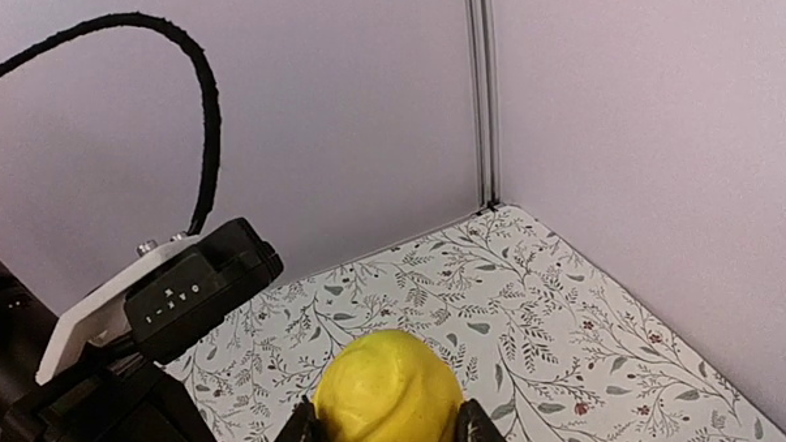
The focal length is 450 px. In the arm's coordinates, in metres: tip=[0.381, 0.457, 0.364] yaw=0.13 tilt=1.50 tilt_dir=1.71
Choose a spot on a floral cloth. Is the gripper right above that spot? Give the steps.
Floral cloth: pixel (618, 416)
Where the gripper would land: (386, 418)
Gap right in the image ≈ 0.207 m
Gap up in the image ≈ 0.167 m
Image right, in the arm's axes = (cos(yaw), sin(yaw)) = (cos(0.13), sin(0.13)) = (0.992, 0.130)
Image up, in the arm's axes = (-sin(yaw), cos(yaw)) = (-0.130, 0.992)
Move = gap right * image right + gap up * image up = 0.207 * (0.992, 0.130) + 0.167 * (-0.130, 0.992) = (0.184, 0.193) m
New position = tip + move = (0.381, 0.457) + (0.184, 0.193) = (0.565, 0.650) m
Distance to move = sqrt(0.184^2 + 0.193^2) = 0.267 m
Lined up (within 0.02 m)? 0.267 >= 0.02, so no
